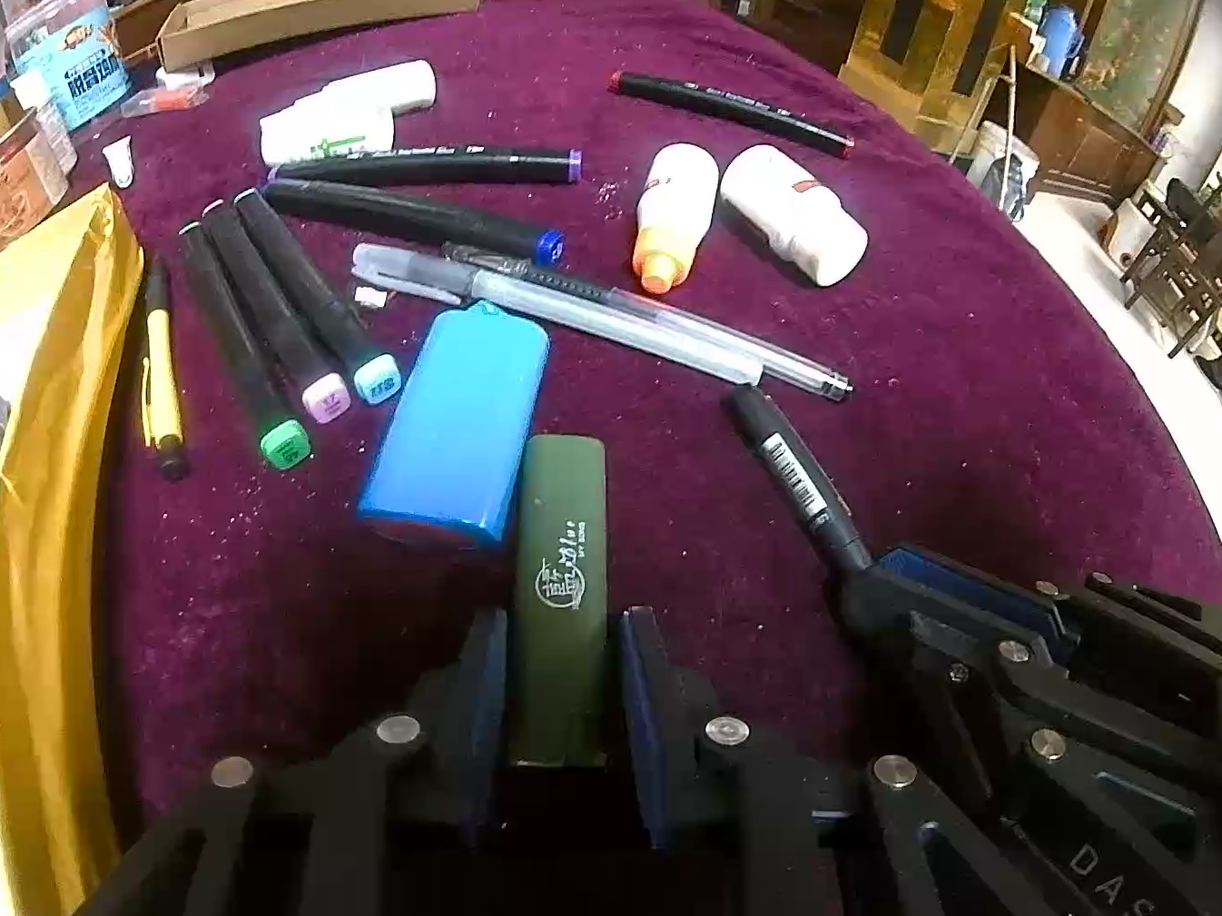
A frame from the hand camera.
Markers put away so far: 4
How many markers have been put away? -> 4 markers
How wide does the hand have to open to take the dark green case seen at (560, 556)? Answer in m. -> 0.020
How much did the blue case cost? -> I can't tell its price from the photo.
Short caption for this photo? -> Gripper over a cluttered purple tabletop
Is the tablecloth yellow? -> No, it's purple.
